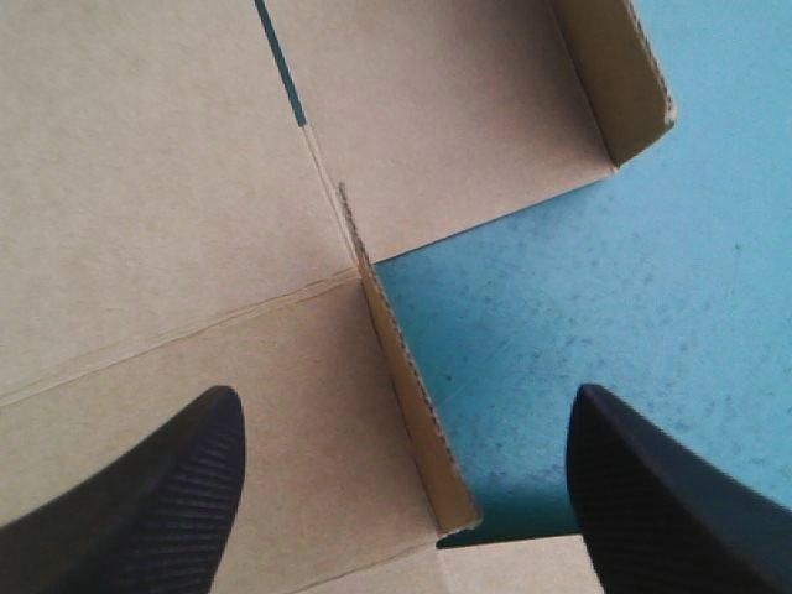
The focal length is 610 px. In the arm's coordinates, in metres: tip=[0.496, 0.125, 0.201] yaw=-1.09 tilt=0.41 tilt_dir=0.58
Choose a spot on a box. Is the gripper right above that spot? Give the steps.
Box: at (191, 232)
Where the gripper would land: (407, 374)
Gap right in the image: about -0.086 m
Gap up in the image: about 0.051 m
Image right, in the arm's axes = (cos(yaw), sin(yaw)) = (cos(-1.09), sin(-1.09)) = (0.462, -0.887)
Image up, in the arm's axes = (-sin(yaw), cos(yaw)) = (0.887, 0.462)
Move = gap right * image right + gap up * image up = -0.086 * (0.462, -0.887) + 0.051 * (0.887, 0.462) = (0.006, 0.100) m
Target = tip + move = (0.496, 0.125) + (0.006, 0.100) = (0.502, 0.225) m
Distance to move = sqrt(0.006^2 + 0.100^2) = 0.100 m
Lined up (within 0.02 m)? 0.100 >= 0.02, so no
